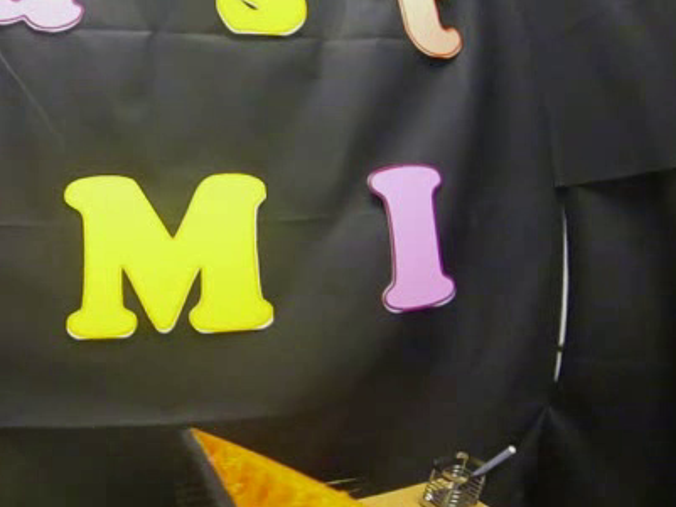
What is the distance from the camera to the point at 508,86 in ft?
3.213

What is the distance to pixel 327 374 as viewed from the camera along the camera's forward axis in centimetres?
88.7

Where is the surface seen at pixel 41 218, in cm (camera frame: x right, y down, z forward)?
(-40.8, -5.4, 66.3)

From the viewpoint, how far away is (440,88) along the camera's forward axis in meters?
0.961

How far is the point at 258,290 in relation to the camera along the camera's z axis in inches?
32.02

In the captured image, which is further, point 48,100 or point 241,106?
point 241,106

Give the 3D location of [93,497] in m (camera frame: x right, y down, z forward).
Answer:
(-0.340, 0.459, 0.729)

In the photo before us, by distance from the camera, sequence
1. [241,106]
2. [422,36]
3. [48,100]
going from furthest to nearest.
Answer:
[422,36] → [241,106] → [48,100]

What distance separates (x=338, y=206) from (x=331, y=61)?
26.8 centimetres

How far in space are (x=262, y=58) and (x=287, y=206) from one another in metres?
0.266

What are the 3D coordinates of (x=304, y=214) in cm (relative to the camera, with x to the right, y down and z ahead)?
(-5.3, -6.8, 84.6)

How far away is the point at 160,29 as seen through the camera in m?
0.724

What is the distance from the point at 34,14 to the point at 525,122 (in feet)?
2.933

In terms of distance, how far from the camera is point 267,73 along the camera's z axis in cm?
80.5

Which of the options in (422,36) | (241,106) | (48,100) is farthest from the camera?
(422,36)

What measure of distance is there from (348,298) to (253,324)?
0.542 ft

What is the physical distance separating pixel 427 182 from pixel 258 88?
1.126ft

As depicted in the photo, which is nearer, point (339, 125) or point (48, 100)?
point (48, 100)

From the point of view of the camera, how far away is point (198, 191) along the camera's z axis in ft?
2.484

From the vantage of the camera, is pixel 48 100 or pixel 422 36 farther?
pixel 422 36

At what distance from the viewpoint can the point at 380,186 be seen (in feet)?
2.947

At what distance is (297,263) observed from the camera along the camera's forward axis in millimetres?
845

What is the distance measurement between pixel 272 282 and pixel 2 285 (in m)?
0.403
